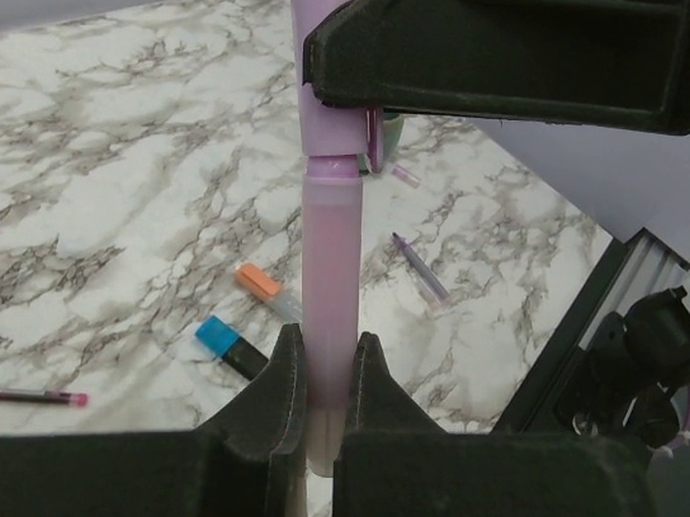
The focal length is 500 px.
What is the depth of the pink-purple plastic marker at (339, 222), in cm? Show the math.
Real span ≈ 1.3 cm
Opposite edges: (304, 223), (361, 222)
Apparent span = √((361 − 304)² + (223 − 222)²) = 57 px
Distance = focal length × real span ÷ apparent span = 500 × 1.3 ÷ 57 = 11.4 cm
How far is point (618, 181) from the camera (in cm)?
75.9
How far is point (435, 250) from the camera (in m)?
0.607
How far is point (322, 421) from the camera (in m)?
0.081
